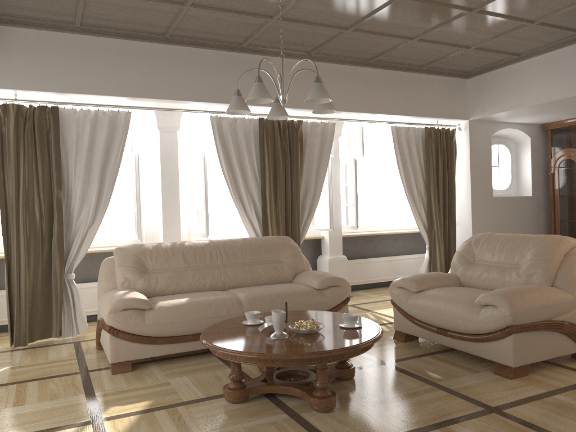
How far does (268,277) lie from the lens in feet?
15.4

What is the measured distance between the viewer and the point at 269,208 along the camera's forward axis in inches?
217

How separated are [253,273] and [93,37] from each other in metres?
2.68

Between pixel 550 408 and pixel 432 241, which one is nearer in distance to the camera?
pixel 550 408

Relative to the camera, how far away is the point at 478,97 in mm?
6612

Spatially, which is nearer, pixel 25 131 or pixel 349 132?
pixel 25 131

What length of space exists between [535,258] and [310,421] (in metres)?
2.15

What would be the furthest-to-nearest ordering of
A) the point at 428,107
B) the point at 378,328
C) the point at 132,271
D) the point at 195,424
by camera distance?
the point at 428,107, the point at 132,271, the point at 378,328, the point at 195,424

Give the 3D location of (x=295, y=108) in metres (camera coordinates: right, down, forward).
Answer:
(0.09, -1.21, 5.62)

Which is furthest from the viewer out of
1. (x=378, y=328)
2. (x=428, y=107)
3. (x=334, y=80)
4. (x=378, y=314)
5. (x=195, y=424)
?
(x=428, y=107)

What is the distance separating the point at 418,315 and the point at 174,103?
320 cm

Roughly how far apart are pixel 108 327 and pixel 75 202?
166 cm

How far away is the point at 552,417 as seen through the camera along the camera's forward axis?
2.67m

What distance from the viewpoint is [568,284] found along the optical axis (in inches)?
141

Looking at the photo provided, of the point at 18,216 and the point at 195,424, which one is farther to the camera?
the point at 18,216

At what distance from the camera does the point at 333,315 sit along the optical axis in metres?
3.56

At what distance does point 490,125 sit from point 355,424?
216 inches

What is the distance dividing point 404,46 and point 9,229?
4.39m

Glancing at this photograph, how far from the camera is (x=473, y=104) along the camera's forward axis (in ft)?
22.0

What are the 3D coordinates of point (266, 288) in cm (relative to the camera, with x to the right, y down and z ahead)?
(-19, 63, 435)

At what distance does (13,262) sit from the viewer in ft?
14.8

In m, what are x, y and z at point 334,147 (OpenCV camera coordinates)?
(0.60, -0.89, 6.47)

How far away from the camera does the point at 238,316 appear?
13.2ft
